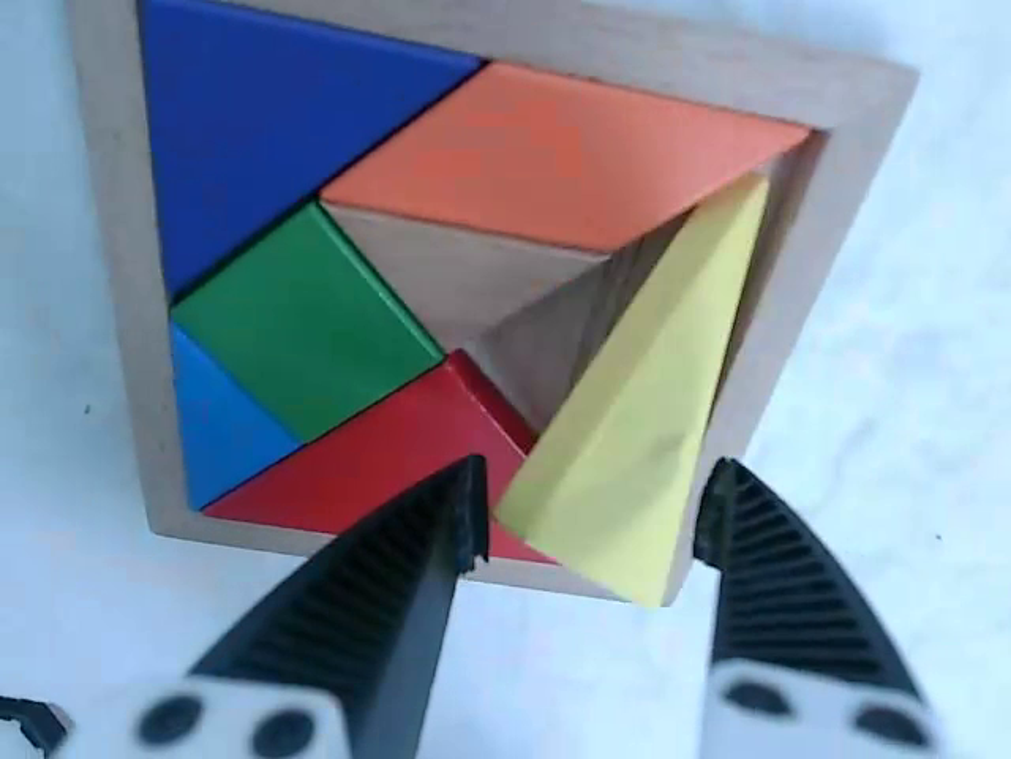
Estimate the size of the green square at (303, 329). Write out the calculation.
Physical span ≈ 3.9 cm
Edge pixels: (241, 255), (367, 405)
Apparent span = √((367 − 241)² + (405 − 255)²) = 196 px
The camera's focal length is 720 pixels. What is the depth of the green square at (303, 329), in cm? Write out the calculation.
Depth = focal length × physical span / apparent span = 720 × 3.9 / 196 = 14.3 cm
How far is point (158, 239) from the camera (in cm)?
13.1
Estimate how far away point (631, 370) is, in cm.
12.0
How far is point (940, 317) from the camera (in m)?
0.137
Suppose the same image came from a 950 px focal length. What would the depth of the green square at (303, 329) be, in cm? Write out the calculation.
Depth = focal length × physical span / apparent span = 950 × 3.9 / 196 = 18.9 cm
